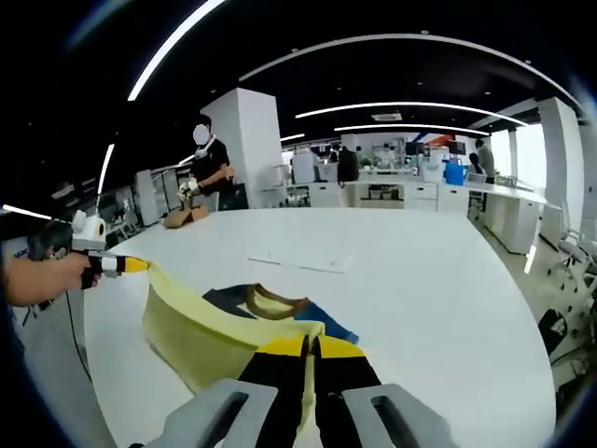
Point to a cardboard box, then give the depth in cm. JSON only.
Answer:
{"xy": [183, 217], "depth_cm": 120.4}

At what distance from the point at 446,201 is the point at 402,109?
14.387ft

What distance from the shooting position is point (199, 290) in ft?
1.42

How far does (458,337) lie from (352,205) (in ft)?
8.89

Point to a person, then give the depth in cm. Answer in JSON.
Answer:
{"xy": [207, 173], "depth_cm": 148.3}

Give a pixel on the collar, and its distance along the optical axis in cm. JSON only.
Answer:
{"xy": [275, 301], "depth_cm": 36.6}

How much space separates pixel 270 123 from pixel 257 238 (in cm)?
304.6

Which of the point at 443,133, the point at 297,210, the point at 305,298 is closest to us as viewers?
the point at 305,298

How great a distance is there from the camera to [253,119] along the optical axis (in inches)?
103.29

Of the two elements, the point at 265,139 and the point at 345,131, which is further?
the point at 345,131

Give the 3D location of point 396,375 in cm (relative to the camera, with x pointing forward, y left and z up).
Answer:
(19.0, -11.6, -17.1)

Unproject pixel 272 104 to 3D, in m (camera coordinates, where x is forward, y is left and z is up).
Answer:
(2.908, 0.601, 2.484)

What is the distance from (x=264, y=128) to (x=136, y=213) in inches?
177.19

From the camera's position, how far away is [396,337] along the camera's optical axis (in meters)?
0.25

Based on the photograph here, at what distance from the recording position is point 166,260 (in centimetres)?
63.8

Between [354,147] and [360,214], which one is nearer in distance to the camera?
[360,214]

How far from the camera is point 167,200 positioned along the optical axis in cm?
488.8

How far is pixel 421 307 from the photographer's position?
295 mm

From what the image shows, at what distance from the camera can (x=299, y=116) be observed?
179.13 inches

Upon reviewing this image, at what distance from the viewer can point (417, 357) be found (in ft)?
0.68
